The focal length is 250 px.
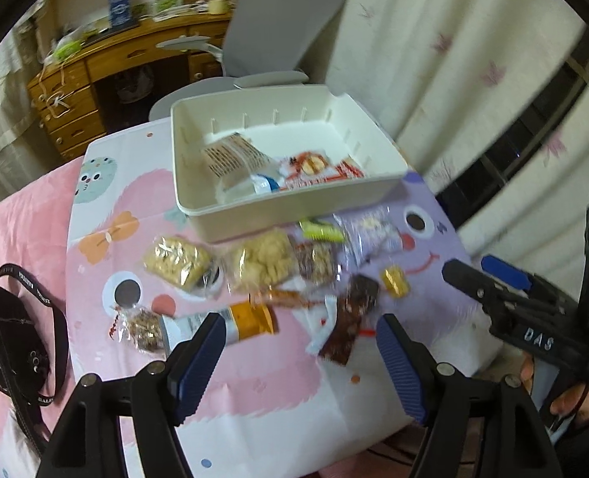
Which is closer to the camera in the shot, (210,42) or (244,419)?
(244,419)

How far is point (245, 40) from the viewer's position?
2.361ft

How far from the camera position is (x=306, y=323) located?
296 mm

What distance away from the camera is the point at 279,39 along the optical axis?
0.648m

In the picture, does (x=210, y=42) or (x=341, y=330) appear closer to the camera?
(x=341, y=330)

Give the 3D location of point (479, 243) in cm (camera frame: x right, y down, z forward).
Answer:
(33.6, 0.3, 37.5)

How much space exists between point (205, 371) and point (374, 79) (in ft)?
2.276

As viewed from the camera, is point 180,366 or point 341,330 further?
point 341,330

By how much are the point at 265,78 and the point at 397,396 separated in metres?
0.689

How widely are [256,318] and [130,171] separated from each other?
0.339 metres

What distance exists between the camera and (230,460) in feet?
0.655

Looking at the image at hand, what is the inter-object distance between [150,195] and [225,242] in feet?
0.514

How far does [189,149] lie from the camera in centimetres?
40.0

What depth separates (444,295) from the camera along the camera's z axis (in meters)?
0.344

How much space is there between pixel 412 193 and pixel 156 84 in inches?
62.40

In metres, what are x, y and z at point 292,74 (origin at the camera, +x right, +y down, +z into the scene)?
(-0.006, -0.451, 0.589)

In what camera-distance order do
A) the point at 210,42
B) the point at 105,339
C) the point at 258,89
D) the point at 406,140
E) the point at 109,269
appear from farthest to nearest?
the point at 210,42
the point at 406,140
the point at 258,89
the point at 109,269
the point at 105,339

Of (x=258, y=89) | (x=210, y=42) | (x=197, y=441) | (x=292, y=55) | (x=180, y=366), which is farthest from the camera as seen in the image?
(x=210, y=42)

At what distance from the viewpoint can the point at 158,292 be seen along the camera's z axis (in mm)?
285

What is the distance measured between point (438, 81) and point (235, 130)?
1.290 ft

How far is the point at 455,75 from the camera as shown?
0.305 meters

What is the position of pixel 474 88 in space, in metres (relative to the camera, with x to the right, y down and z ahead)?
(0.310, -0.269, 0.300)

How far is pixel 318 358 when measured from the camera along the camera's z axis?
0.277 meters
